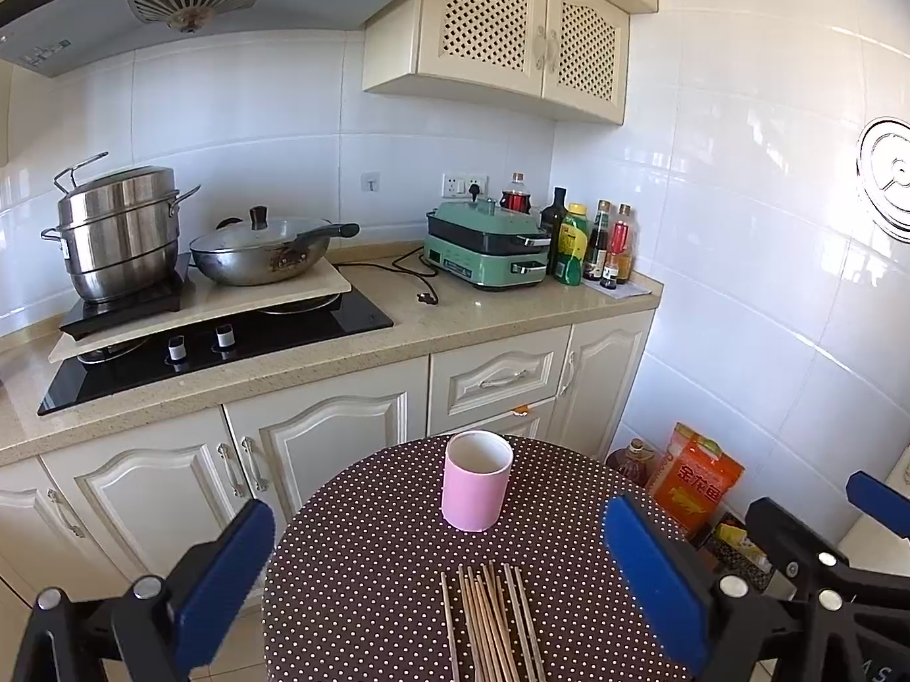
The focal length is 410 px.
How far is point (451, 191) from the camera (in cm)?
122.5
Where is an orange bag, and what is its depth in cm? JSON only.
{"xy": [696, 473], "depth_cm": 105.3}
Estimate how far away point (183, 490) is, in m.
0.65
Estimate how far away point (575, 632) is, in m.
0.37
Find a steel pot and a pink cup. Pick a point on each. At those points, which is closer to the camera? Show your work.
Steel pot: pixel (276, 250), depth ≈ 66.9 cm
Pink cup: pixel (491, 452), depth ≈ 50.0 cm
Compare the depths: 50.0 < 66.9
Closer to the camera: pink cup
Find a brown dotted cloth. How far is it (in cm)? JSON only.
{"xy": [353, 594], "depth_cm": 41.0}
